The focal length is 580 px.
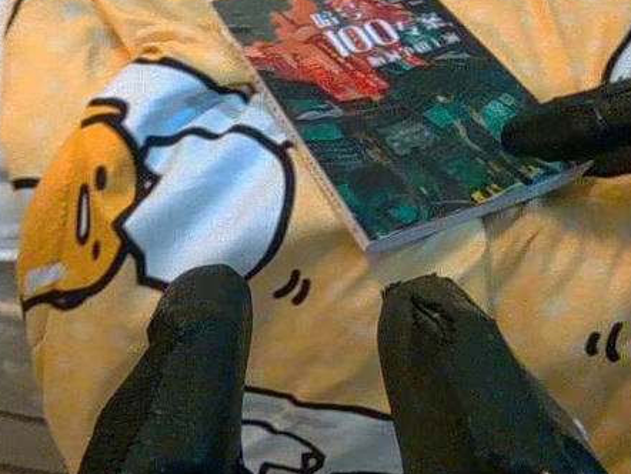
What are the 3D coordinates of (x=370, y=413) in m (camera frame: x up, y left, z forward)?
(-0.104, -0.032, 0.340)

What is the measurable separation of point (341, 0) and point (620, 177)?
0.631 ft

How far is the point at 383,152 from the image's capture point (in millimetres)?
307

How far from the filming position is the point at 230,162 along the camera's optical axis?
0.974 ft

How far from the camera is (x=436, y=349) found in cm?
7.5

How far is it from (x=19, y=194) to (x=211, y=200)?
0.407ft

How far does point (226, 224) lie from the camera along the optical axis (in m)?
0.291

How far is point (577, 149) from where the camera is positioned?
0.927 ft

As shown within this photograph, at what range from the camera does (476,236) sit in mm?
302

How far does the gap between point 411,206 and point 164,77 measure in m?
0.144

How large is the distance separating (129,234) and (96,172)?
0.122ft

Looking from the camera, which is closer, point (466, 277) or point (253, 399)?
point (466, 277)

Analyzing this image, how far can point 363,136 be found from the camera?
31.1 centimetres

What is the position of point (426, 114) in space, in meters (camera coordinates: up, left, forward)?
(0.066, -0.060, 0.325)

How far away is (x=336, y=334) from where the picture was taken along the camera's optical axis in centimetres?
31.5

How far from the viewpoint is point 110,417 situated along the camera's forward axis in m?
0.066

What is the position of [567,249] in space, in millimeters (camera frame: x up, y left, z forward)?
(-7, -128, 307)

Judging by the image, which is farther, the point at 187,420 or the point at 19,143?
the point at 19,143

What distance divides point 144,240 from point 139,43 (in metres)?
0.125

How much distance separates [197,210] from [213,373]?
22.8 cm

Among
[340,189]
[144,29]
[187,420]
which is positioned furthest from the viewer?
[144,29]

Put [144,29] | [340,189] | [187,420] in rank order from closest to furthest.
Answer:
[187,420] → [340,189] → [144,29]
